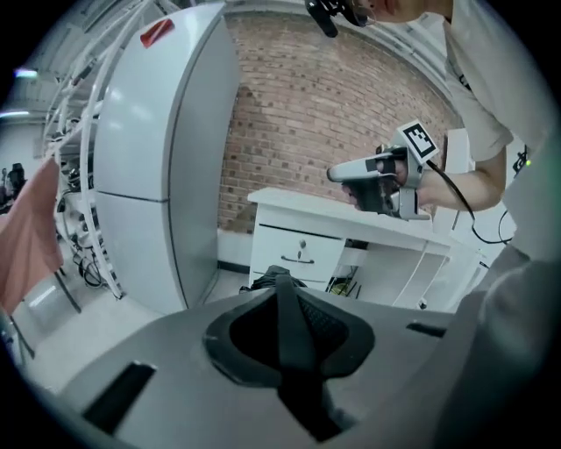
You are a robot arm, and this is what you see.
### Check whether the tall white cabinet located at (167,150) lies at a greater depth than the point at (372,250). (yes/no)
no

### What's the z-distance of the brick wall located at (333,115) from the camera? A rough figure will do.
759 millimeters

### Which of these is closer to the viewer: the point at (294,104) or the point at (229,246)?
the point at (294,104)

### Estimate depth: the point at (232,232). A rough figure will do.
1025 millimeters

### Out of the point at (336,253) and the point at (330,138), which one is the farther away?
the point at (330,138)

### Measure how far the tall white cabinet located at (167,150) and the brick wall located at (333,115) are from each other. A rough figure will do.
1020 millimeters

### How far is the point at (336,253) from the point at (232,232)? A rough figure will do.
829 millimeters

